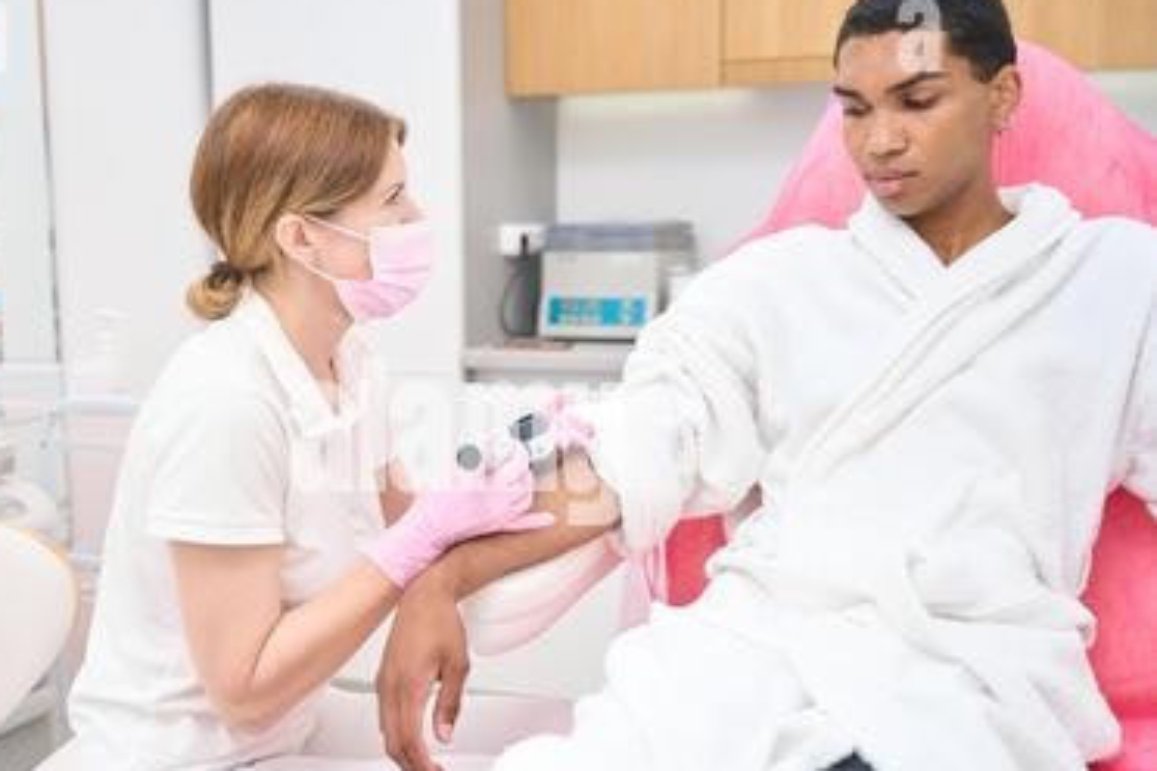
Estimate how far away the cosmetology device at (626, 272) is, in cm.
306.8
